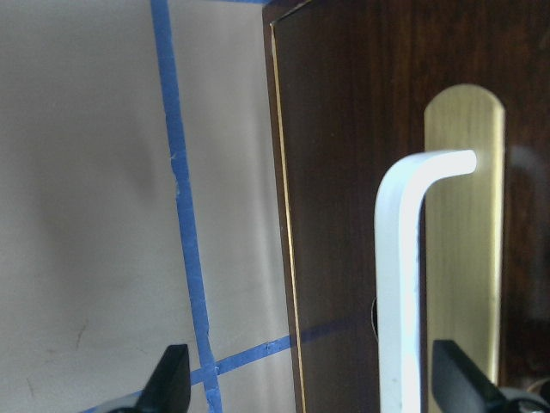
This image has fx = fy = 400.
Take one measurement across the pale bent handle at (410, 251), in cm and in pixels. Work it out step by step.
Real size ≈ 8.3 cm
Opposite edges: (379, 388), (433, 152)
Size in the image = √((433 − 379)² + (388 − 152)²) = 242 px
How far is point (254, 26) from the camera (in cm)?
25.6
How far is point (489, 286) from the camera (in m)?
0.130
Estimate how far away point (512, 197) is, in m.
0.124
